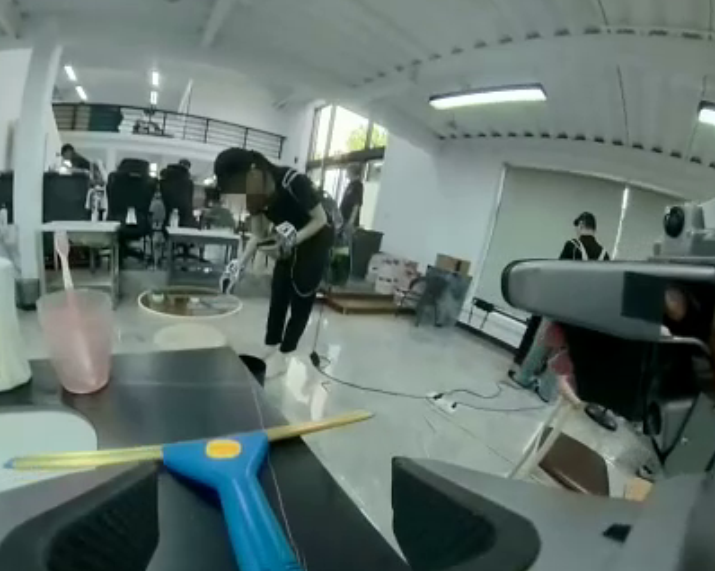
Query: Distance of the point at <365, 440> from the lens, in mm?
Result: Estimated at 1468 millimetres.
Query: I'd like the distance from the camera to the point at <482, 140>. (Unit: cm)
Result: Maybe 469.9 centimetres.
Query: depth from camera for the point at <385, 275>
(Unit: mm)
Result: About 4755 millimetres from the camera.
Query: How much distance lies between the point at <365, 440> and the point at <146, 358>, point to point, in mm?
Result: Around 1468 millimetres, point to point.
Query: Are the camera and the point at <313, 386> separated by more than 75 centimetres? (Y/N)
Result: Y
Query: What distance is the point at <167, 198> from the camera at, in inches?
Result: The depth is 101.0 inches.
